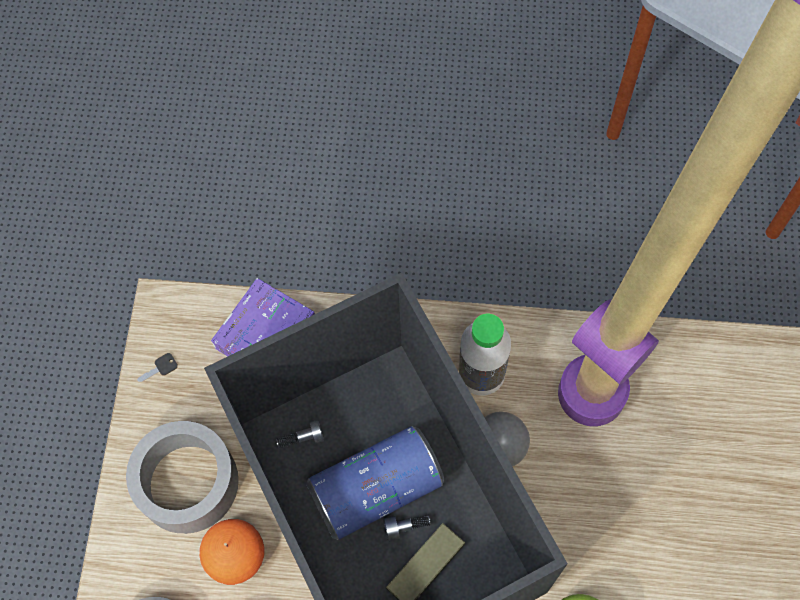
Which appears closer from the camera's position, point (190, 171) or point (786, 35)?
point (786, 35)

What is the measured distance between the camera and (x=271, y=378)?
1.088m

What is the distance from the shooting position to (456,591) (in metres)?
1.090

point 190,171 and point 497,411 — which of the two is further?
point 190,171

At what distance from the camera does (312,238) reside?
226.2cm

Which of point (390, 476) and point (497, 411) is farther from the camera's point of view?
point (497, 411)

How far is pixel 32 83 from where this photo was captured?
7.932 feet

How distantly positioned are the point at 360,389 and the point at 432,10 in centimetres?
149.4

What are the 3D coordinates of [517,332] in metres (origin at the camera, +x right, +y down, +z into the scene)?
(0.125, 0.035, 1.195)

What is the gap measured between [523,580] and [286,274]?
137.3 cm

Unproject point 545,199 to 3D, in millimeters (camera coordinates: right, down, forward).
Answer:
(296, -204, 2285)

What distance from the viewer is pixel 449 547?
1.091 m

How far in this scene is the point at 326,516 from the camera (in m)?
1.059

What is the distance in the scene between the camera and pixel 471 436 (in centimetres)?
104.2

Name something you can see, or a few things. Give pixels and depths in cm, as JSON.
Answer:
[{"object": "bolt", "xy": [303, 435], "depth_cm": 113.6}, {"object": "key", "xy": [161, 367], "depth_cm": 118.5}]

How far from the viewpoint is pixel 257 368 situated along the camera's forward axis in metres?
1.048

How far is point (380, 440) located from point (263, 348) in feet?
0.648

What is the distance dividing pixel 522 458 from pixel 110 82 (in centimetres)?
162.6
